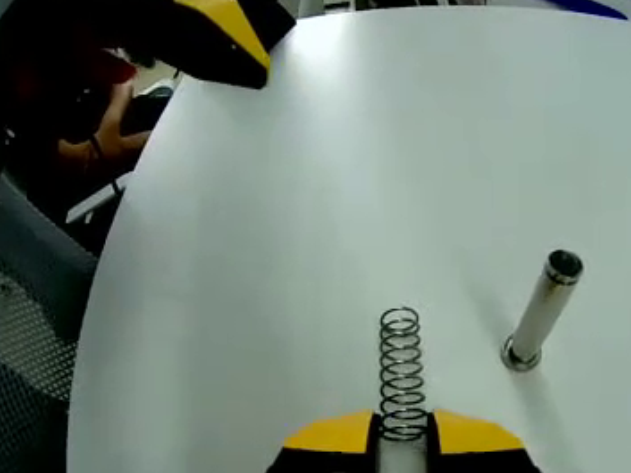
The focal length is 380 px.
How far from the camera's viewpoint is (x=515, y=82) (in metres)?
0.299

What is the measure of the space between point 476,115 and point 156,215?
0.798 ft

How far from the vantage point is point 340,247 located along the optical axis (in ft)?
0.616

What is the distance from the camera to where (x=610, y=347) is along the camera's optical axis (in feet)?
0.388

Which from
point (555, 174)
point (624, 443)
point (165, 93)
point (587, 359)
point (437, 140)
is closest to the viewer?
point (624, 443)

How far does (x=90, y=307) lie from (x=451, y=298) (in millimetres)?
197

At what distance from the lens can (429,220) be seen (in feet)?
0.624

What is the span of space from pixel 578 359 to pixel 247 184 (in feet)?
0.684

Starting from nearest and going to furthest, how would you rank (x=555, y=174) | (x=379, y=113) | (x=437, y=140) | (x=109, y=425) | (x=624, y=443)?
1. (x=624, y=443)
2. (x=109, y=425)
3. (x=555, y=174)
4. (x=437, y=140)
5. (x=379, y=113)

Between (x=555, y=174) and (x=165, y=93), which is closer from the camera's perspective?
(x=555, y=174)

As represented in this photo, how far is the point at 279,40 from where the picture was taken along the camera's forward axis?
0.486m

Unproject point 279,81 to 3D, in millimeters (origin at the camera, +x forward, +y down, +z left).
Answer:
(362, -157, 42)

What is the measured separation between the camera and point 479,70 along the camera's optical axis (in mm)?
324

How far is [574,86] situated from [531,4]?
11.653 feet

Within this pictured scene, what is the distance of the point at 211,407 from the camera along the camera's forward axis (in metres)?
0.140

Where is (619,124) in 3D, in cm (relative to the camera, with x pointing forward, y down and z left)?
(23.3, -10.0, -25.2)

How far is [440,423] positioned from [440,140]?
195 mm

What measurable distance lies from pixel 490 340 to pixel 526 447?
0.048m

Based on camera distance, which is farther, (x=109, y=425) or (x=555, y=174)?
(x=555, y=174)

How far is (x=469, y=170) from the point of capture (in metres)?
0.214

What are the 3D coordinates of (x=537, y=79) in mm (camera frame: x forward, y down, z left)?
(302, -160, -211)

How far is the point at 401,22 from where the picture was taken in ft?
1.587

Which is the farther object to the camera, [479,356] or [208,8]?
[479,356]
